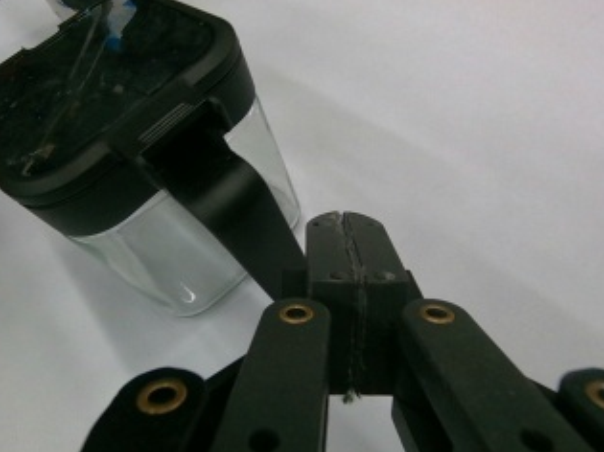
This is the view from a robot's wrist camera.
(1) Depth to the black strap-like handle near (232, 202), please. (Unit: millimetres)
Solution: Roughly 99 millimetres.
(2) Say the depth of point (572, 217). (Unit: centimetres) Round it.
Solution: Roughly 15 centimetres.
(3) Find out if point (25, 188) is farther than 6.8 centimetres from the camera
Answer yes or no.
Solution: Yes.
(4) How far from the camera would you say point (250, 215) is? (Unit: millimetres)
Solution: Roughly 103 millimetres.
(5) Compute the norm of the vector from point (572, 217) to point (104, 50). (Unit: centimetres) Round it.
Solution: Roughly 17 centimetres.
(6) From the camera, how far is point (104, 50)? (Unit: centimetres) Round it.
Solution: Roughly 12 centimetres.
